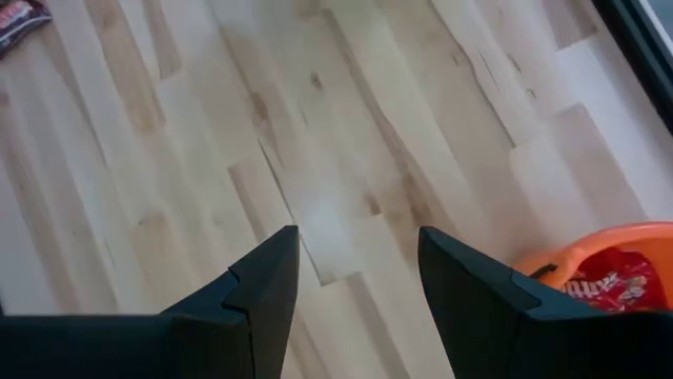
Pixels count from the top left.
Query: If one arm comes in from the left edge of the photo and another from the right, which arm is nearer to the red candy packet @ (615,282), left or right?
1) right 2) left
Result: 1) right
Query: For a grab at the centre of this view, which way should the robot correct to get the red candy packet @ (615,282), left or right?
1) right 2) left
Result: 1) right
